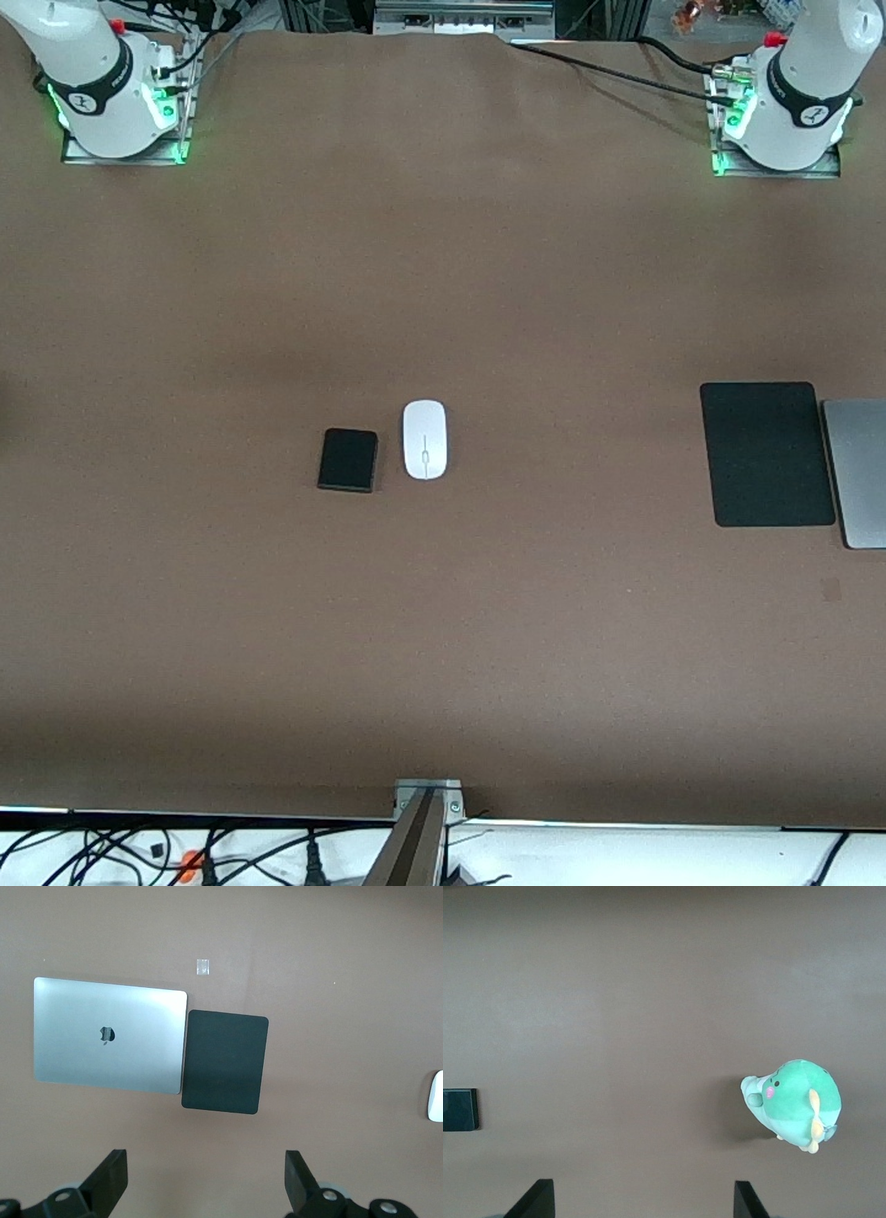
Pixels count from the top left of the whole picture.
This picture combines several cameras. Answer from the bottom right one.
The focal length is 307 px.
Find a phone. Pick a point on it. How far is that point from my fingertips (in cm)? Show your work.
Where the fingertips would meet: pixel (647, 1188), depth ≈ 16.4 cm
Phone: pixel (456, 1108), depth ≈ 59.1 cm
Ahead = object depth − fingertip depth = 59.1 − 16.4 = 42.7 cm
Right of the fingertips ≈ -40.1 cm
Down from the fingertips ≈ 0.2 cm
Distance = √(ahead² + right² + down²) = √(42.7² + (-40.1)² + 0.2²) = 58.6 cm
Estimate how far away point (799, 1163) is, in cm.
60.2
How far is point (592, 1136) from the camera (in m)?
0.607
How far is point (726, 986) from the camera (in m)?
0.565
